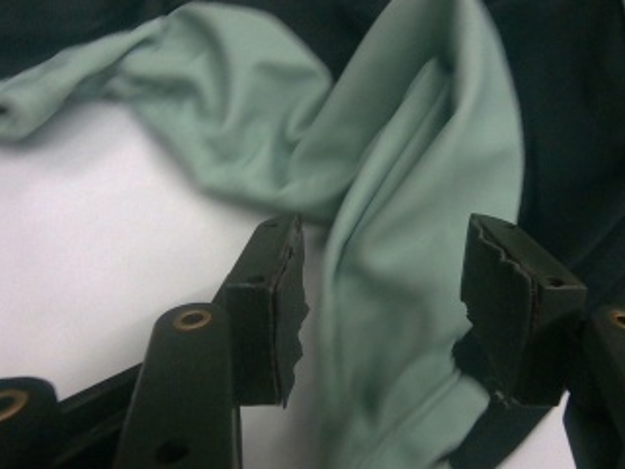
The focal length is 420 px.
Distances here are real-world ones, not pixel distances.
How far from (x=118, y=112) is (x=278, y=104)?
0.067 metres

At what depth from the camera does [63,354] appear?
0.125m

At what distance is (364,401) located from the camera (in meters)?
0.120

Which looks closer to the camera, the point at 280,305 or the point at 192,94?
the point at 280,305

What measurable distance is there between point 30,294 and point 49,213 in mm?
30

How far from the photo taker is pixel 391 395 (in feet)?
0.387

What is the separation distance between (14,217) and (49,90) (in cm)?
4.6

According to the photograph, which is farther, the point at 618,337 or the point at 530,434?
the point at 530,434

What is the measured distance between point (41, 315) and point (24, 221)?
36 mm

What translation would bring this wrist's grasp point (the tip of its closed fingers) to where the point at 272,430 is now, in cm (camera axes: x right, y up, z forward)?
(-3.1, -5.1, 1.4)

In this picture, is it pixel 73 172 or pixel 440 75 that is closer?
pixel 440 75

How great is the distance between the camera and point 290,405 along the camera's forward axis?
0.132 meters

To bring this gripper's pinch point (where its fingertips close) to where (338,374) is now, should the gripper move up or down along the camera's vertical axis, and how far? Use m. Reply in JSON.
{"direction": "down", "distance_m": 0.034}

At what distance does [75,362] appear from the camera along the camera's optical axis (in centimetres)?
12.4

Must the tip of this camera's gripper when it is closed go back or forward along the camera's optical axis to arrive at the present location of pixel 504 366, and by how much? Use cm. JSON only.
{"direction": "back", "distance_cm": 3.3}

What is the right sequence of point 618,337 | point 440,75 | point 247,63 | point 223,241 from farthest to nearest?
1. point 247,63
2. point 223,241
3. point 440,75
4. point 618,337

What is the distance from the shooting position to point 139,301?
0.138 metres

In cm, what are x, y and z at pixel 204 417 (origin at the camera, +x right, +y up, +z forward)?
(-1.3, -2.2, 5.3)

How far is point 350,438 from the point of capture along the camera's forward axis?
0.116 metres

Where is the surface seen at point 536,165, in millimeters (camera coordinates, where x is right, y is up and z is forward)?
(115, 36, 210)

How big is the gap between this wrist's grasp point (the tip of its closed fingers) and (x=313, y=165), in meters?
0.067

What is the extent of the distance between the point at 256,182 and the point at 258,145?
19 mm

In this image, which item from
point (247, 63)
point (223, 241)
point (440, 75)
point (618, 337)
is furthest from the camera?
point (247, 63)

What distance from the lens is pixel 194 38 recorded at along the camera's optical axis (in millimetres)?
190

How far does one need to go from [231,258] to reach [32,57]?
0.118 metres

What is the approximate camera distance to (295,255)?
9.0cm

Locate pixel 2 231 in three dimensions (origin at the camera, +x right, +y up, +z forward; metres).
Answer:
(-0.099, 0.001, 0.142)
